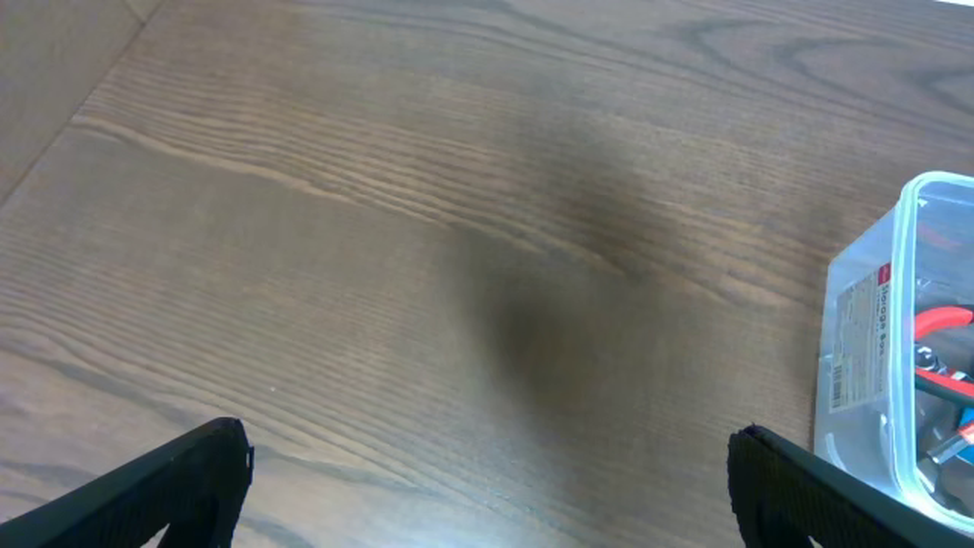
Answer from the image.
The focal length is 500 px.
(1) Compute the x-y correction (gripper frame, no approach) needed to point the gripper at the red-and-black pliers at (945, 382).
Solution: The gripper should go 270 mm to the right and 112 mm down.
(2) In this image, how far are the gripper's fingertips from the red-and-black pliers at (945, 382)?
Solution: It measures 334 mm.
